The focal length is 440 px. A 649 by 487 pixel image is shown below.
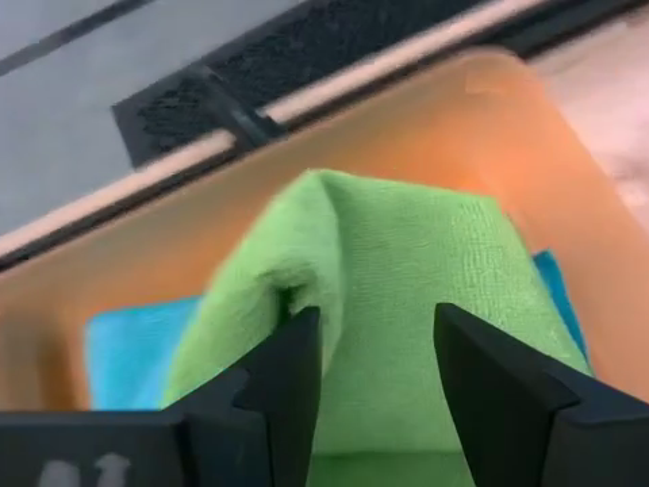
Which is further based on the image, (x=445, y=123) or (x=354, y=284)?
(x=445, y=123)

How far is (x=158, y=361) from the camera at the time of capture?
7.34 inches

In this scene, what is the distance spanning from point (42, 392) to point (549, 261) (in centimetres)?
23.7

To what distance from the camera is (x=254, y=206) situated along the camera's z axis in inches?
8.79

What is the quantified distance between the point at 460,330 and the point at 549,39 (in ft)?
0.70

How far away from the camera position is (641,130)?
0.21 metres

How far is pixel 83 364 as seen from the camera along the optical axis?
0.22 m

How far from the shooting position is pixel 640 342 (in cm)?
18.3

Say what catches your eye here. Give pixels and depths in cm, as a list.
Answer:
- turquoise towel (137,353): 19.1 cm
- lime green towel (387,257): 15.4 cm

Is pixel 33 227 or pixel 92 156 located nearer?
pixel 33 227

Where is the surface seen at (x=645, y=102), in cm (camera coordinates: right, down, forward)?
(16.1, -7.1, 21.5)

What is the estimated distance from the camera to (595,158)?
8.29 inches

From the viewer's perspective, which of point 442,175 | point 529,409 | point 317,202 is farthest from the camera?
point 442,175

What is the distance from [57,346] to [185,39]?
144.2cm

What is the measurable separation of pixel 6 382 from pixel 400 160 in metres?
0.21

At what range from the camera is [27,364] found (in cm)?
20.6

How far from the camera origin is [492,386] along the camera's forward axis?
0.240 ft

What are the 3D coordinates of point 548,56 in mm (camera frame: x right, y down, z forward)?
(121, -101, 233)
